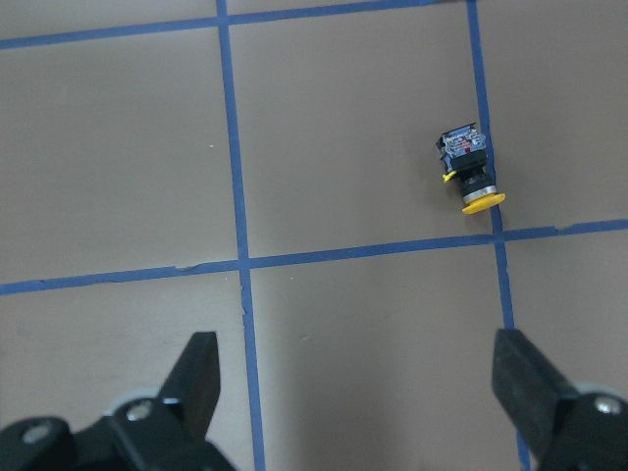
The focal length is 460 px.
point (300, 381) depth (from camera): 42.3 cm
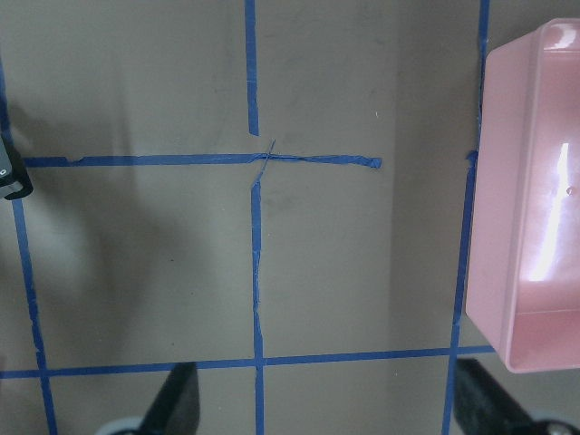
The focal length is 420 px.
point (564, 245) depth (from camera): 49.0 cm
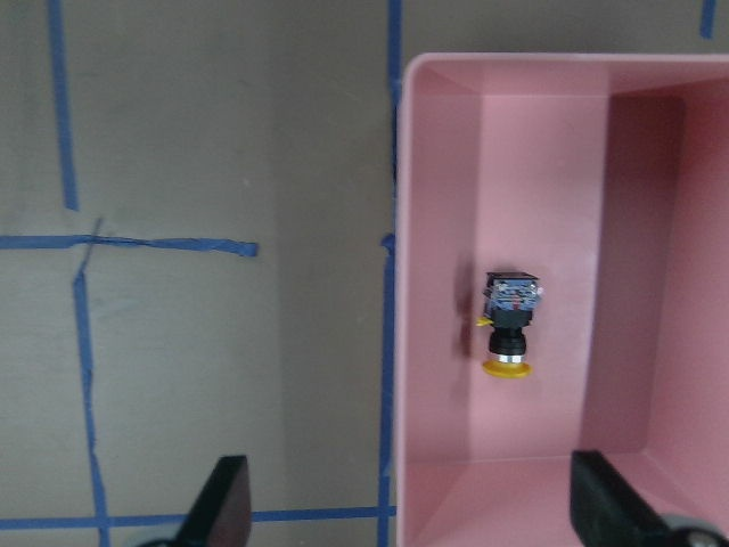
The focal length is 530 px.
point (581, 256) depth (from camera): 41.9 cm
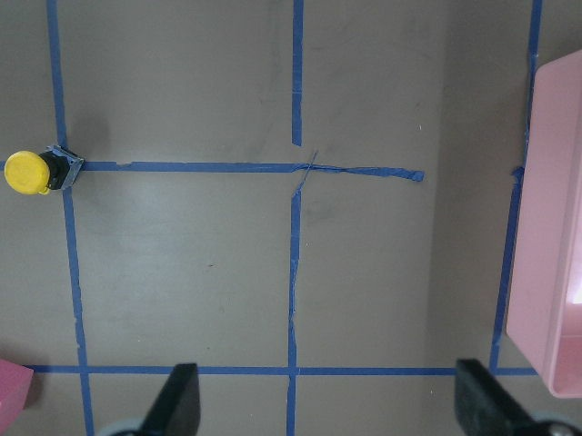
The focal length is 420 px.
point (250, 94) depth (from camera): 43.0 cm
